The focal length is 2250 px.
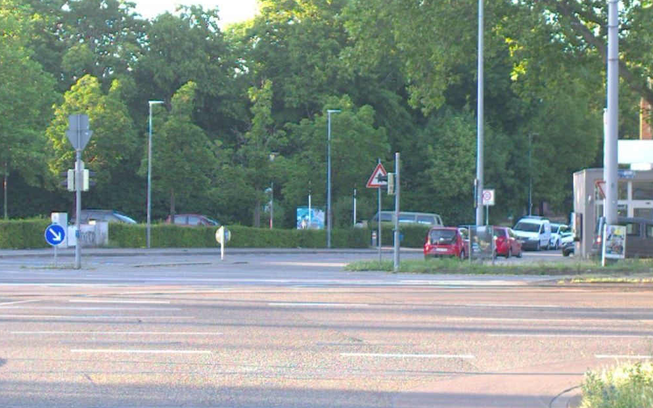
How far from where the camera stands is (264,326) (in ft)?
97.2

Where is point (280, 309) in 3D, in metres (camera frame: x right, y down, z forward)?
(-0.67, 1.54, 33.09)

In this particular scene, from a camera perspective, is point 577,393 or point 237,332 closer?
point 577,393

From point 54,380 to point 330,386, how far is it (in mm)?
2598

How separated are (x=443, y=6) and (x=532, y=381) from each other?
171 feet

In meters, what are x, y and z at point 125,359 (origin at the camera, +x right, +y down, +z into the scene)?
(-2.14, 1.64, 23.84)

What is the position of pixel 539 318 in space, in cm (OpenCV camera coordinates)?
(298, 161, 3168)

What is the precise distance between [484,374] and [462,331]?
17.9 ft

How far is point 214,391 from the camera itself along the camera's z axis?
65.9 feet

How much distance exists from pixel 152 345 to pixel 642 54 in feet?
169

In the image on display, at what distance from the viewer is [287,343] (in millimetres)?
26810

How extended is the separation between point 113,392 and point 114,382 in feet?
4.31

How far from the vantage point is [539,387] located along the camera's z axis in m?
21.8

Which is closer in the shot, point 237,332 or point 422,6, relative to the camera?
point 237,332

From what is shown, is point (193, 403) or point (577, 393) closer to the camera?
point (193, 403)

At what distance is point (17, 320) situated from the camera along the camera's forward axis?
30.0 m

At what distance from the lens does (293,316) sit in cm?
3153

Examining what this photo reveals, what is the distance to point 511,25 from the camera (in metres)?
66.3

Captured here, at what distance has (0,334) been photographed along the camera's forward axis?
27.4 meters

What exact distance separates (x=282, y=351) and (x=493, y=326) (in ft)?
18.1

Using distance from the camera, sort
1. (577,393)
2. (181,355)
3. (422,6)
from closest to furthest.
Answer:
1. (577,393)
2. (181,355)
3. (422,6)

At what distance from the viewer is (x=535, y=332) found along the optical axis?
2926 centimetres

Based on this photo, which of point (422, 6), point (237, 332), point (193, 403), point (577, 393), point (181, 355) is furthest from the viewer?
point (422, 6)
